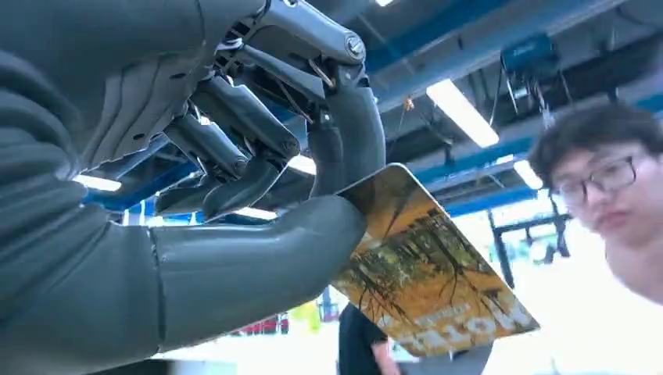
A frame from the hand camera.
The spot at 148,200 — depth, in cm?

341.9 cm

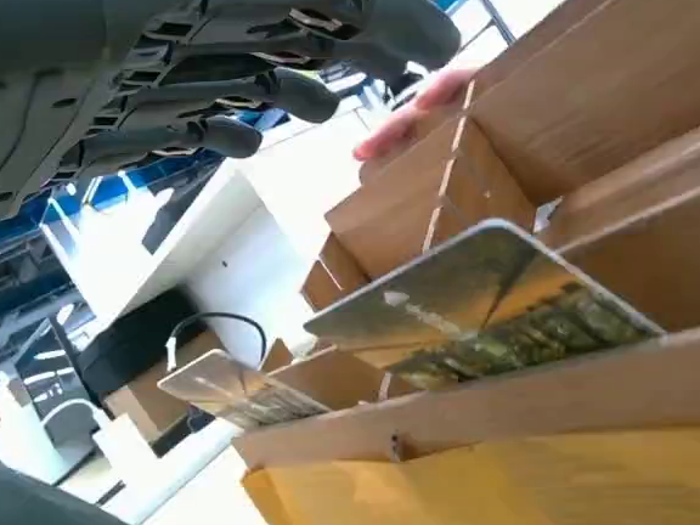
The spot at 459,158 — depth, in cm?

20.6 cm

